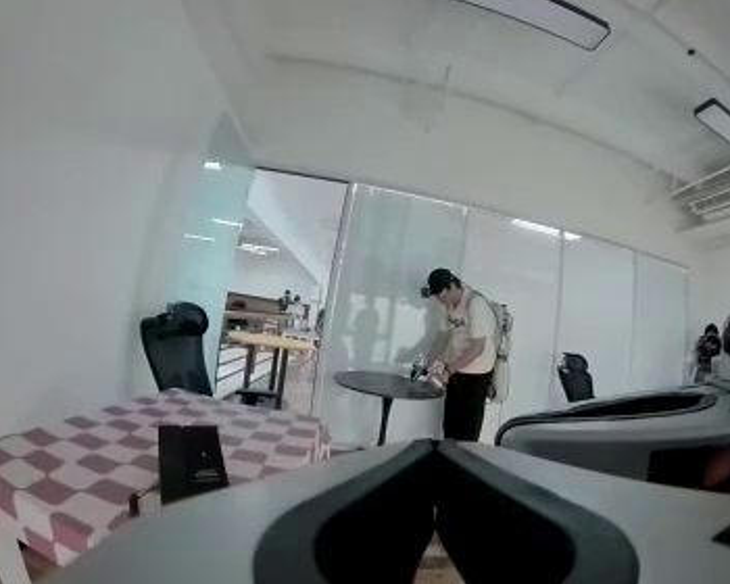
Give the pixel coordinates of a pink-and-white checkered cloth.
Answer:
[78,459]

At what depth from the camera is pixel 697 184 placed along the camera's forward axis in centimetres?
227.9

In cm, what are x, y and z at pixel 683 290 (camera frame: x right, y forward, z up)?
(395.6, 274.0, -0.8)

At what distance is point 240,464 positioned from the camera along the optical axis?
678 mm

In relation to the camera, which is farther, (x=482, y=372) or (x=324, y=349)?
(x=324, y=349)

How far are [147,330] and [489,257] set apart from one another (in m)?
2.622

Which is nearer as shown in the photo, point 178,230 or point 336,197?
point 178,230

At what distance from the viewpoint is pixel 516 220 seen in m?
2.782

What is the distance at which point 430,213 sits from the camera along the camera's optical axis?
9.183ft

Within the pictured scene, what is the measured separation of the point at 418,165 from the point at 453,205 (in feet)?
1.645

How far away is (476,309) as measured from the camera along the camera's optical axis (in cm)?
207.3

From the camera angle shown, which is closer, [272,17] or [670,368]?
[272,17]

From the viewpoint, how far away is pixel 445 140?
2.795 metres

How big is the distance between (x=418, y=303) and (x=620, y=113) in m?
2.791

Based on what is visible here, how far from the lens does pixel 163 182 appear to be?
5.465ft

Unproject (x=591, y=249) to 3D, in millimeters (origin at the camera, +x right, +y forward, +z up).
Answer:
(2373, 2773, 458)

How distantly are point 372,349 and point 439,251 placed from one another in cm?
105.9

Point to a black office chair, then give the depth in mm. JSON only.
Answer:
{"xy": [176, 347], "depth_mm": 1545}

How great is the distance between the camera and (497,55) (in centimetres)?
212.1
